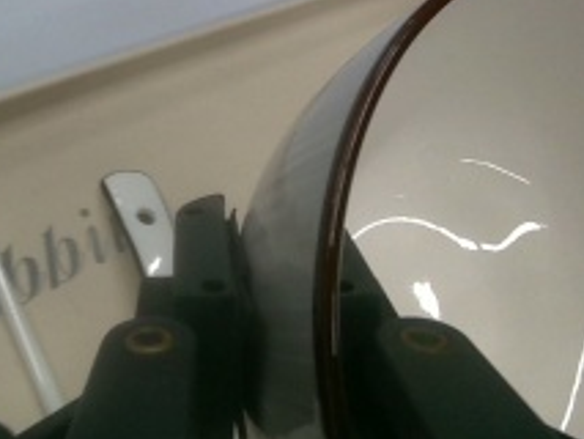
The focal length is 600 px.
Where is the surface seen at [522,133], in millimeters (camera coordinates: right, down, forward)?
(62, -24, 174)

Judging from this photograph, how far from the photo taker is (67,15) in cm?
20.4

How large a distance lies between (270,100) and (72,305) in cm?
11.5

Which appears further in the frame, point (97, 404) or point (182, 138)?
point (182, 138)

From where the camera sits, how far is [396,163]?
16.6 cm

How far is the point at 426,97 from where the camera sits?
5.90 inches

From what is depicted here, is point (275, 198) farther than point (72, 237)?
No

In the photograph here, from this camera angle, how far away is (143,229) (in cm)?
17.3

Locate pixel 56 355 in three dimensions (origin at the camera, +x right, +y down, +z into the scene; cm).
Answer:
(-6.5, 3.8, 15.7)

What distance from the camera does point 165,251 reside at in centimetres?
17.4

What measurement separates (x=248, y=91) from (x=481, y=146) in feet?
0.311

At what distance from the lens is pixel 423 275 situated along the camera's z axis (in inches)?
6.97

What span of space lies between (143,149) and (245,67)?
0.062 m

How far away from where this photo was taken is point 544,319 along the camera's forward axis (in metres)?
0.184

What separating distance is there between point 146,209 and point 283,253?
10.4cm

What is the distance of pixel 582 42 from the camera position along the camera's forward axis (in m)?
0.148

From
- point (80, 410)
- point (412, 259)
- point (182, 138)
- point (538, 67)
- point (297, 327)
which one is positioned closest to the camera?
point (80, 410)

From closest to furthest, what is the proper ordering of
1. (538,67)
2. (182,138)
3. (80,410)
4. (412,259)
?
(80,410) → (538,67) → (412,259) → (182,138)

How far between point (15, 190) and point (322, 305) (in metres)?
0.126

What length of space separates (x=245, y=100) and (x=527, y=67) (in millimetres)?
107

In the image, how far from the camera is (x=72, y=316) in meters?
0.163

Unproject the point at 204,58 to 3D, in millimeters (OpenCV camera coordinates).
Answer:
(-34, -62, 225)
